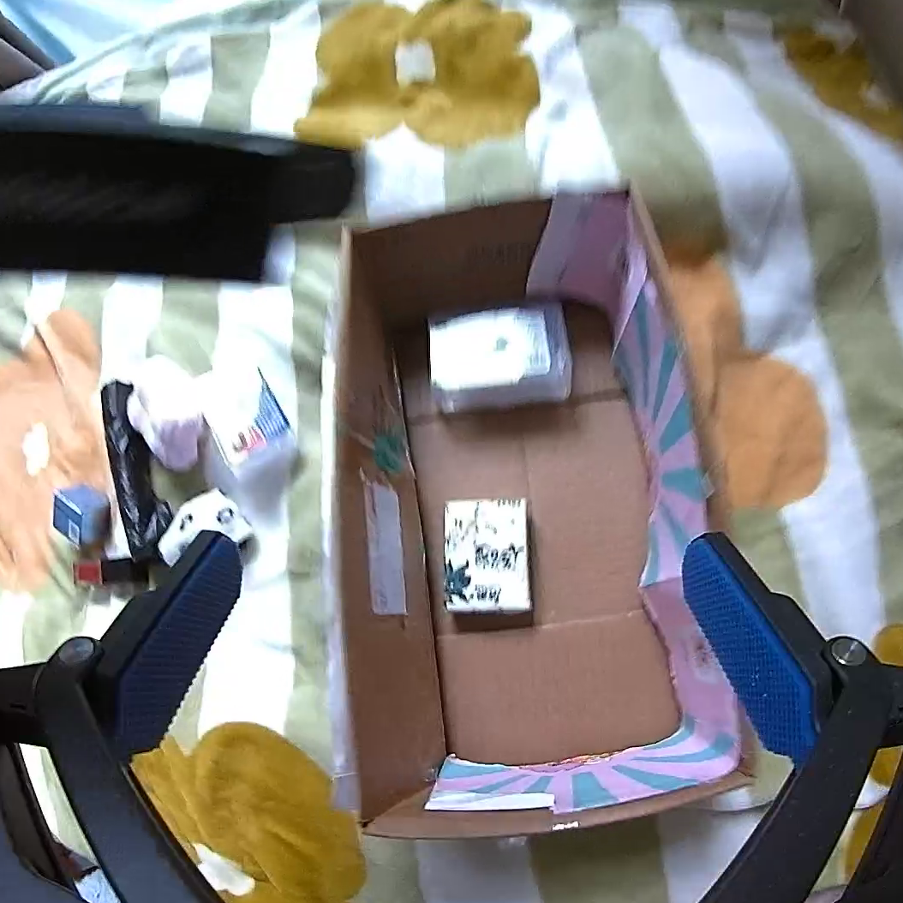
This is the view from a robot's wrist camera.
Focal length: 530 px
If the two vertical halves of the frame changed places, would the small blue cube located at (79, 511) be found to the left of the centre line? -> no
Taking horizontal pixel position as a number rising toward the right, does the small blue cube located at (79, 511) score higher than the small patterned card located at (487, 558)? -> no
